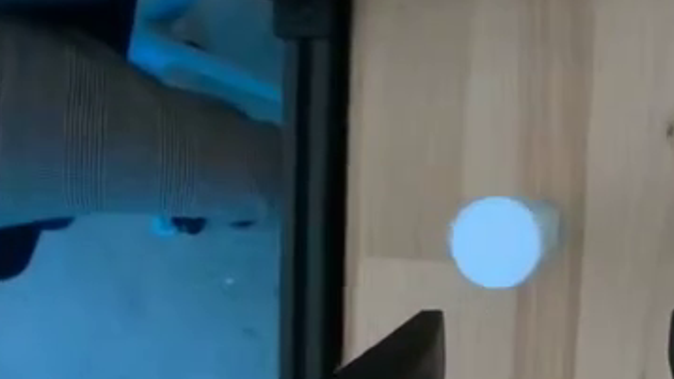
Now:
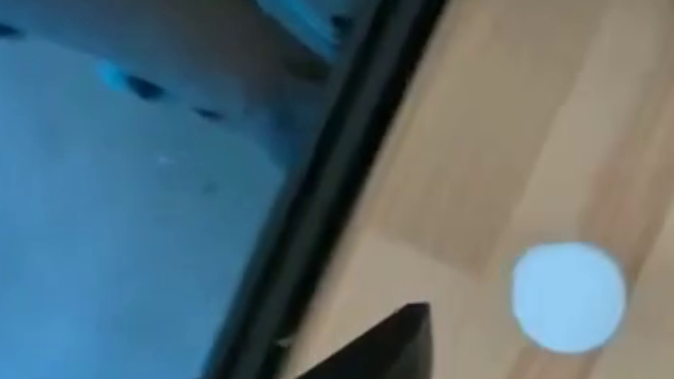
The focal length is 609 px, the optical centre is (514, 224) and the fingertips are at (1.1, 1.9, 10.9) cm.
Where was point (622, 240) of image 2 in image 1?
[559, 185]
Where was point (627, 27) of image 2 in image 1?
[495, 8]
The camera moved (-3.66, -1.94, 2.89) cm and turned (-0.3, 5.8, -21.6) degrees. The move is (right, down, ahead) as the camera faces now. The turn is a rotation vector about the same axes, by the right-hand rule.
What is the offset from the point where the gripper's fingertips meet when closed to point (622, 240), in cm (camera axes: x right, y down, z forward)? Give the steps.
Same point in image 1: (559, 185)
Lens distortion: small
Without the rotation = (559, 185) rotated by (0.3, -5.8, 21.6) degrees = (510, 190)
Disparity in x = 510 - 622 = -112 px
Pixels from centre = 510 - 514 = -4 px
Depth = (focal length * move right - pixels from centre * move ahead) / disparity = (609 * (-3.66) - (-4) * 2.89) / (-112) = (-2228.94 - (-11.56)) / (-112) = -2217.38 / (-112) = 19.8 cm
Right of the camera = (x - centre x) * depth / focal length = (622 - 514) * 19.8 / 609 = 3.5 cm
Down from the camera = (y - centre y) * depth / focal length = (240 - 224) * 19.8 / 609 = 0.5 cm
From the fingertips = (right, down, depth) - fingertips = (3.5, 0.5, 19.8) - (1.1, 1.9, 10.9) = (2.4, -1.4, 8.9) cm
Is that point where the fingertips would close? no
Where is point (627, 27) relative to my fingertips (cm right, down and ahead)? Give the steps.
Same point in image 1: (495, 8)
Lens distortion: small
Without the rotation = (495, 8) rotated by (0.3, -5.8, 21.6) degrees = (516, 1)
Disparity in x = 516 - 627 = -111 px
Pixels from centre = 516 - 514 = 2 px
Depth = (focal length * move right - pixels from centre * move ahead) / disparity = (609 * (-3.66) - 2 * 2.89) / (-111) = (-2228.94 - 5.78) / (-111) = -2234.72 / (-111) = 20.1 cm
Right of the camera = (x - centre x) * depth / focal length = (627 - 514) * 20.1 / 609 = 3.7 cm
Down from the camera = (y - centre y) * depth / focal length = (27 - 224) * 20.1 / 609 = -6.5 cm
From the fingertips = (right, down, depth) - fingertips = (3.7, -6.5, 20.1) - (1.1, 1.9, 10.9) = (2.6, -8.4, 9.2) cm
Is that point where the fingertips would close? no
